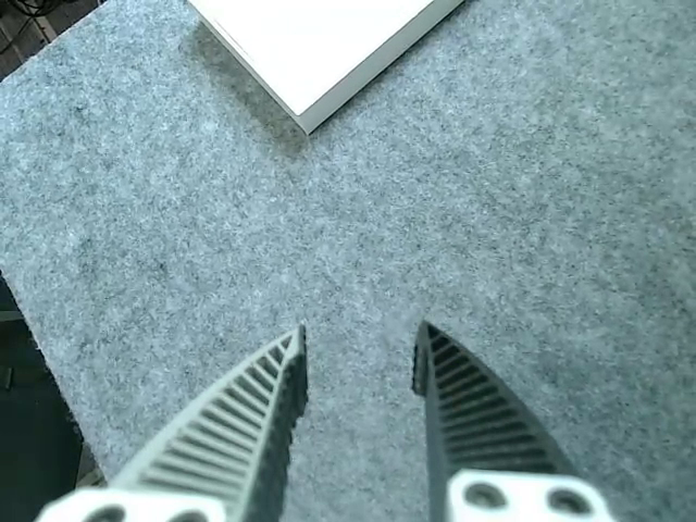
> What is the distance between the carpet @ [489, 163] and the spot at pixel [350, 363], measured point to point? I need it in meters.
roughly 0.117 m
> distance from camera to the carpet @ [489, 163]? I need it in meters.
The carpet @ [489, 163] sits about 0.238 m away.
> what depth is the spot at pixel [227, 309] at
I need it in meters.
Somewhere near 0.245 m.
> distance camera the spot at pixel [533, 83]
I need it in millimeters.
I'd say 242 mm.
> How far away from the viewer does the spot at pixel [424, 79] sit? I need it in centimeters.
It's roughly 25.2 cm from the lens.
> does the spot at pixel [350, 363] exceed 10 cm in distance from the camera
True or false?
True
